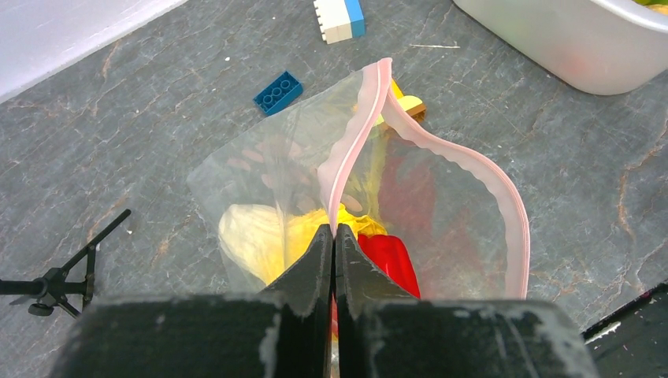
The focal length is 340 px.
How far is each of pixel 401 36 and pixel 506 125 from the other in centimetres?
19.6

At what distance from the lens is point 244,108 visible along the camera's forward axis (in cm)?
48.9

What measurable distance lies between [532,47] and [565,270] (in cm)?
27.3

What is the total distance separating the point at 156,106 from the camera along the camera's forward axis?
0.51 meters

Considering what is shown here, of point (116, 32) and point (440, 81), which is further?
point (116, 32)

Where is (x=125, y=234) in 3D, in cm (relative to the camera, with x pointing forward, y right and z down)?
(45.5, -28.8, 6.0)

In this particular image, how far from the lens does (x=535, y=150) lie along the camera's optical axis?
42.1 cm

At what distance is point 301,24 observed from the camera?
52.0 centimetres

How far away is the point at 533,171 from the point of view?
0.41m

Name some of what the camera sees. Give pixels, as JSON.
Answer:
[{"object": "zipper", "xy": [356, 130]}]

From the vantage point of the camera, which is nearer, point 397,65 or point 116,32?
point 397,65

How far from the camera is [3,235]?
0.48m

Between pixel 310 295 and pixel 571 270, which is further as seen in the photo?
pixel 571 270

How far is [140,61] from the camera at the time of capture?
53.8 cm

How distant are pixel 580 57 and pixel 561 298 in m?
0.27

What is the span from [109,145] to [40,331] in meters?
0.26

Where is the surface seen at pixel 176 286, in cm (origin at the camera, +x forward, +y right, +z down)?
(42.6, -20.6, 12.1)

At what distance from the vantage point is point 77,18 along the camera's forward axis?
529 millimetres
